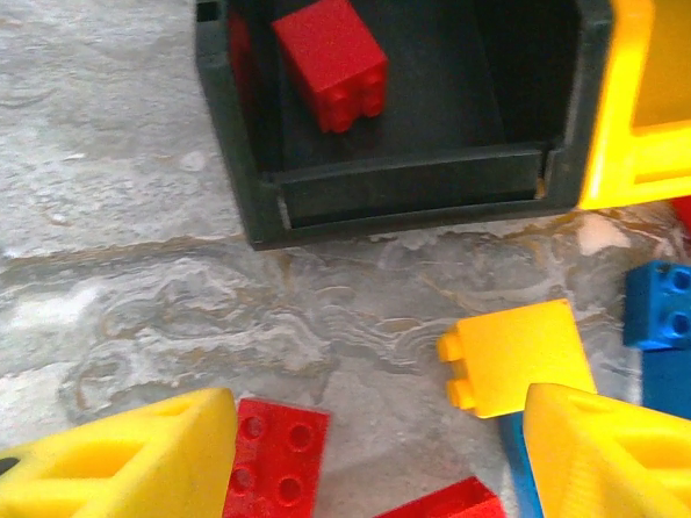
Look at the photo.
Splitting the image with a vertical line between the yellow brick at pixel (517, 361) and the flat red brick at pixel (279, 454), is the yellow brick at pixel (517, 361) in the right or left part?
right
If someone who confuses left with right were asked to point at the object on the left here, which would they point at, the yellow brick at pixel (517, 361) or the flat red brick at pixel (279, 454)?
the yellow brick
